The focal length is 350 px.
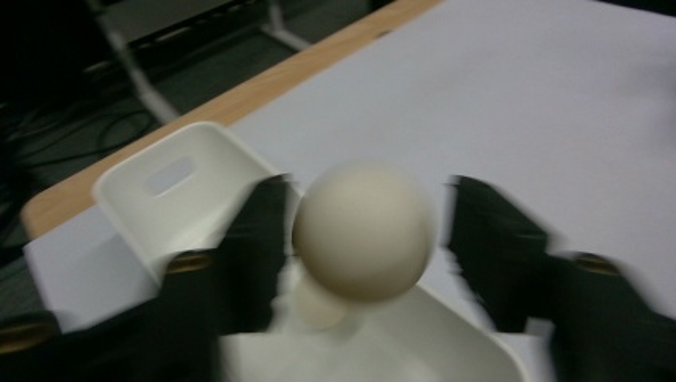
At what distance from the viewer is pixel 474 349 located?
16.9 centimetres

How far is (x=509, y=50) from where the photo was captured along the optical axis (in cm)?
48.0

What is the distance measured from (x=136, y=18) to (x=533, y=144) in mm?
1700

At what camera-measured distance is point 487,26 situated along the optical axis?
529 millimetres

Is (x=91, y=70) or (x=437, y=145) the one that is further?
(x=91, y=70)

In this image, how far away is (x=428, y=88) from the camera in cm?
43.8

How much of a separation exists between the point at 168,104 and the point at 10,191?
2.270 feet

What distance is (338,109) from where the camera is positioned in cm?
42.5

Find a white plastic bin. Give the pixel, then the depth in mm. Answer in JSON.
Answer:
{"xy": [160, 159], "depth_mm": 268}

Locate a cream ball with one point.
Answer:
(362, 231)

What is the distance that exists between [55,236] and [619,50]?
69.9cm

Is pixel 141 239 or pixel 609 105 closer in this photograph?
pixel 141 239

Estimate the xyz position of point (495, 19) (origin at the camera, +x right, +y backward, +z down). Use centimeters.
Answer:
(24.6, -53.8, -26.9)

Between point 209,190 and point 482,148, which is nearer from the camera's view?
point 209,190

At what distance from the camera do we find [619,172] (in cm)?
32.7

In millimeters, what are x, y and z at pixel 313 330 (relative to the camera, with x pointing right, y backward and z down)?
(-18, -254, 102)

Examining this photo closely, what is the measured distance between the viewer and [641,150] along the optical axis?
1.127 ft

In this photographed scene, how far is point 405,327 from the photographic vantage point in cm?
22.3

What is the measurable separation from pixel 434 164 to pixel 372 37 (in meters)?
0.325
